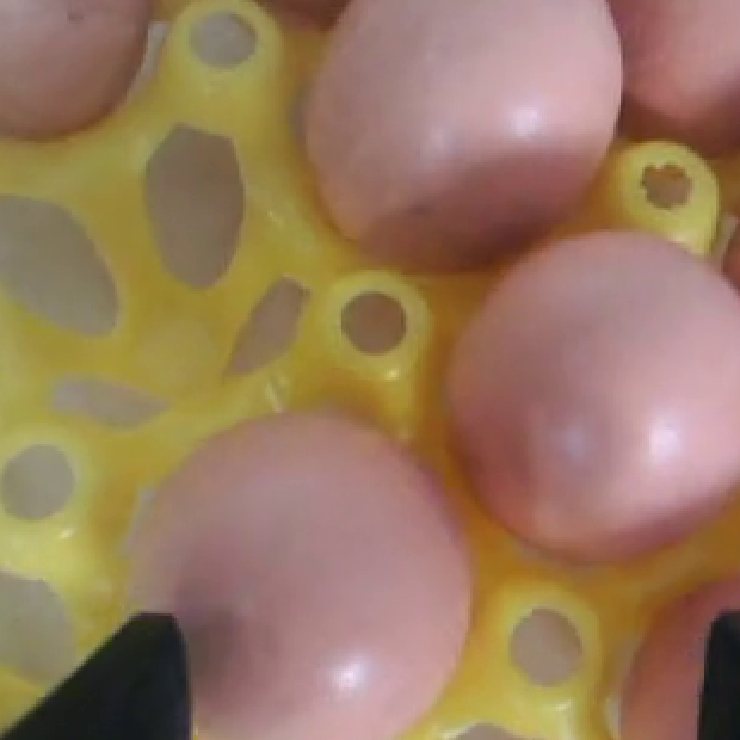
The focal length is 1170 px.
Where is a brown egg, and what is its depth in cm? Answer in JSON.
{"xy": [461, 108], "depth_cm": 14.8}
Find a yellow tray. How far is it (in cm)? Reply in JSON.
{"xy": [5, 483], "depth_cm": 14.9}
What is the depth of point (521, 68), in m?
0.147
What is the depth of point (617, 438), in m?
0.136
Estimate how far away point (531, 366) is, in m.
0.141
